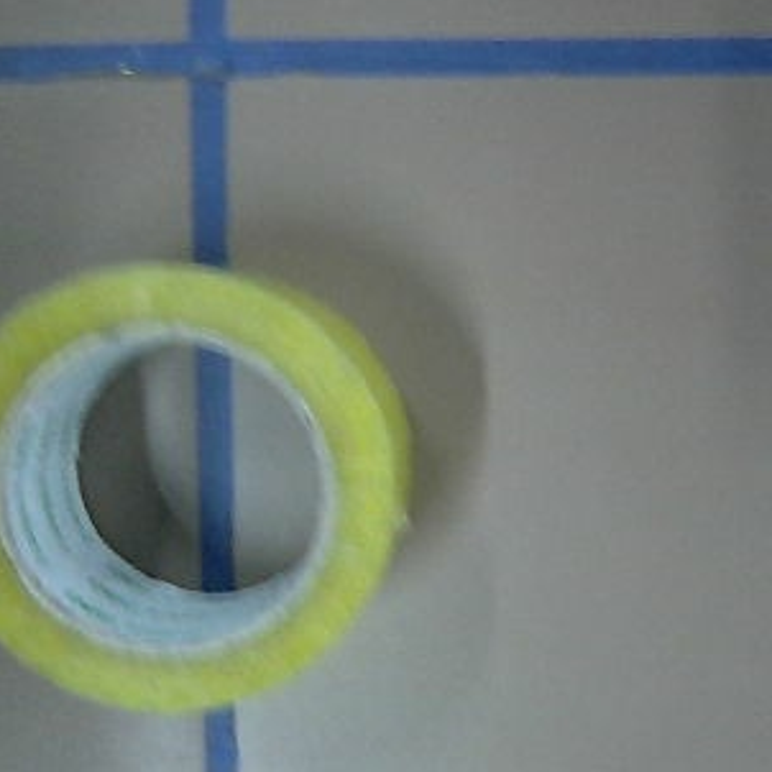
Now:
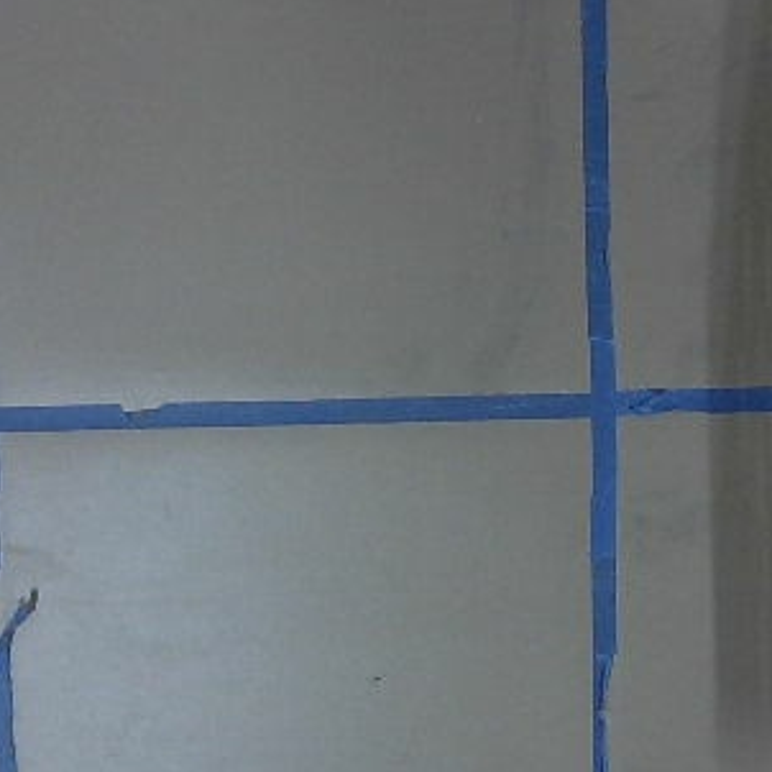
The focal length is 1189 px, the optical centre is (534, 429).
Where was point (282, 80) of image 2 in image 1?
[644, 444]
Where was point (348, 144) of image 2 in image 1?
[730, 530]
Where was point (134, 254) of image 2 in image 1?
[433, 669]
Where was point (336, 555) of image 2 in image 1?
out of view
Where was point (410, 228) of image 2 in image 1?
out of view
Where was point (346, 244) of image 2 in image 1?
[720, 660]
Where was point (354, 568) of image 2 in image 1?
out of view
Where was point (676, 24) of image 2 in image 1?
out of view
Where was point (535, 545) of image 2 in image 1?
out of view
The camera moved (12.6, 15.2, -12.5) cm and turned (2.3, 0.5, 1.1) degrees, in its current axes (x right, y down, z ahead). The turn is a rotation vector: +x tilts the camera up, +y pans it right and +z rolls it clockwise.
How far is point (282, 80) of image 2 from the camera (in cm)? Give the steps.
In image 1: (644, 444)
Lens distortion: small
With the camera's turn undone = (644, 444) rotated by (-2.3, -0.5, -1.1) degrees = (634, 490)
Shift in y = 490 − 80 = 410 px
Pixels from centre = 490 − 429 = 61 px
Depth = (focal length × move down − pixels from centre × move ahead) / shift = (1189 × 15.2 − 61 × (-12.5)) / 410 = (18072.8 − (-762.5)) / 410 = 18835.3 / 410 = 45.9 cm
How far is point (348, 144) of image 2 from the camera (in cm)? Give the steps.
In image 1: (730, 530)
Lens distortion: small
With the camera's turn undone = (730, 530) rotated by (-2.3, -0.5, -1.1) degrees = (723, 574)
Shift in y = 574 − 144 = 430 px
Pixels from centre = 574 − 429 = 145 px
Depth = (focal length × move down − pixels from centre × move ahead) / shift = (1189 × 15.2 − 145 × (-12.5)) / 430 = (18072.8 − (-1812.5)) / 430 = 19885.3 / 430 = 46.2 cm
